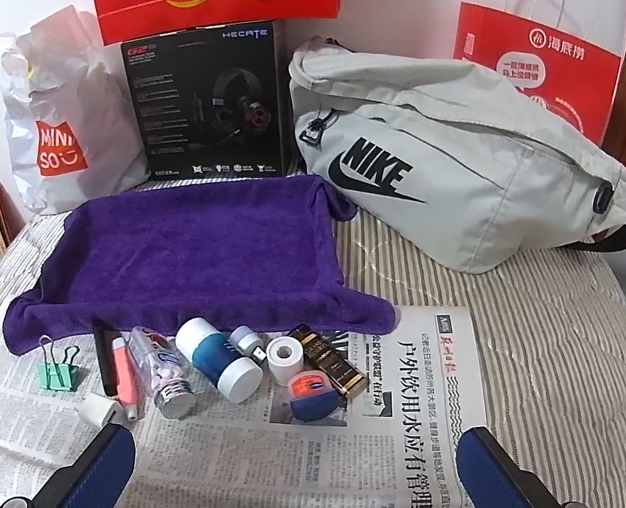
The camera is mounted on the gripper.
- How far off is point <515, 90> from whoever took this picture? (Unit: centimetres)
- 31.9 centimetres
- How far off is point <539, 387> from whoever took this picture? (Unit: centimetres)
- 28.9 centimetres
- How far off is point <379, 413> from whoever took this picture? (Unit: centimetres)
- 27.6 centimetres
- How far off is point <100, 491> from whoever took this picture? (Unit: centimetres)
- 7.1 centimetres
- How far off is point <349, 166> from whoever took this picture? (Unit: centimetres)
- 44.6 centimetres
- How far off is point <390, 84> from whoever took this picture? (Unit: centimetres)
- 40.5 centimetres
